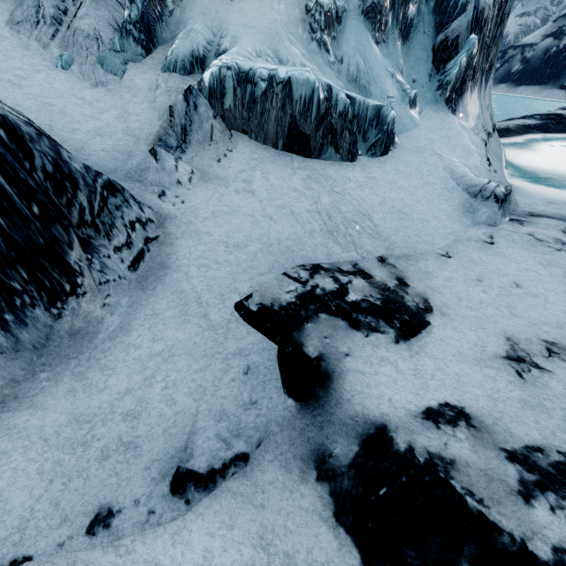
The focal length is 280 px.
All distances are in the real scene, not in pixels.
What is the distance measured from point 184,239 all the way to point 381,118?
5.64 m

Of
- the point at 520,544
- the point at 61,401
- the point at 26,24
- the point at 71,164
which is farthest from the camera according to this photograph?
the point at 26,24

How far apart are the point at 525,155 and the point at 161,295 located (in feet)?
55.4

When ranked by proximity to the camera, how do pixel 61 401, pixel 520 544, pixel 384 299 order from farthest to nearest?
pixel 384 299 > pixel 61 401 > pixel 520 544

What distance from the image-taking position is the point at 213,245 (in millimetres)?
4188

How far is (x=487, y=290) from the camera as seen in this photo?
463 centimetres

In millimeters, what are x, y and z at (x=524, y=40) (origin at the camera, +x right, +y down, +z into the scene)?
(24692, -24783, 28891)

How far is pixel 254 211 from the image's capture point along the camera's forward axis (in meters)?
4.98

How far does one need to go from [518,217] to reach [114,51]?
9.76 metres

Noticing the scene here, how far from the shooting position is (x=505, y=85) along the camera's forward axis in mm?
28750

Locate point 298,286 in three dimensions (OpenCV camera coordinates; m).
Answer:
(0.22, 0.04, 4.02)

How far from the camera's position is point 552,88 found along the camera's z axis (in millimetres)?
26234

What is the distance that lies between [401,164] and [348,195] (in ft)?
8.06

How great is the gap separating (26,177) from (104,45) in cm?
489

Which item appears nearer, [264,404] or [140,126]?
[264,404]

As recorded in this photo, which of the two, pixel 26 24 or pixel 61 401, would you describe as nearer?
pixel 61 401

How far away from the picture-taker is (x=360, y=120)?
6.77m

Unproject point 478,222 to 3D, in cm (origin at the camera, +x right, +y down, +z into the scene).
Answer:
(430, -134, 624)

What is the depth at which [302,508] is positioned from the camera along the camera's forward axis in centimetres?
247

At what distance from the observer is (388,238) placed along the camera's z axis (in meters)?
5.40

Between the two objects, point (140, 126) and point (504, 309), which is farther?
point (140, 126)

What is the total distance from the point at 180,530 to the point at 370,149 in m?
7.52

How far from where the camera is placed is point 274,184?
5465mm
